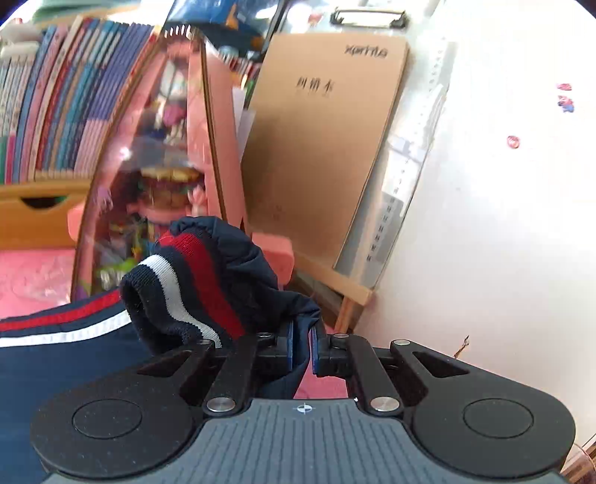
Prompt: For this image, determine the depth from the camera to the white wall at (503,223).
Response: Around 19.3 cm.

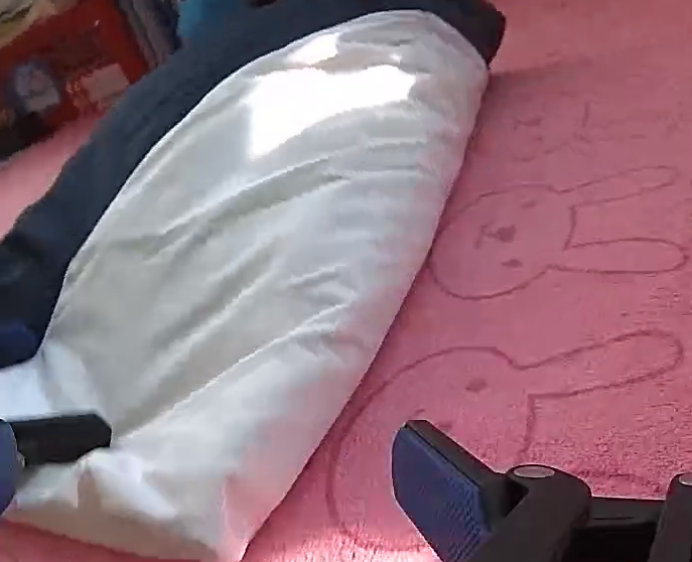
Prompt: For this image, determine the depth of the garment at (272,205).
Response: Around 28.2 cm.

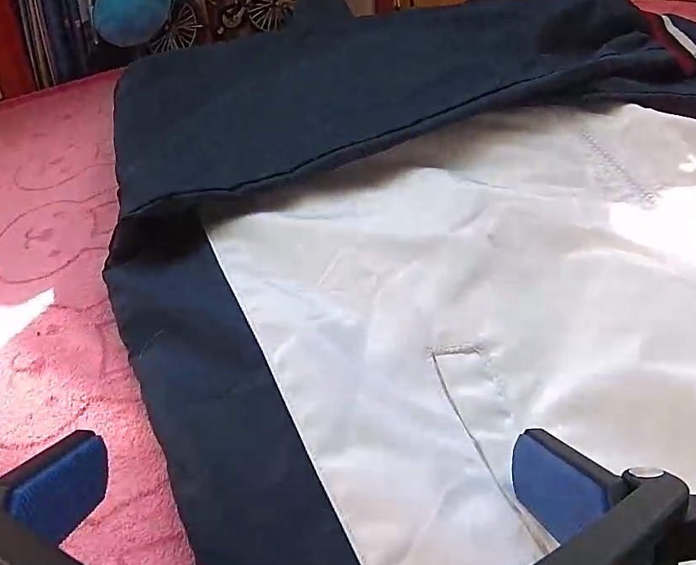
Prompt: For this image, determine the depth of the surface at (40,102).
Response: Around 47.8 cm.

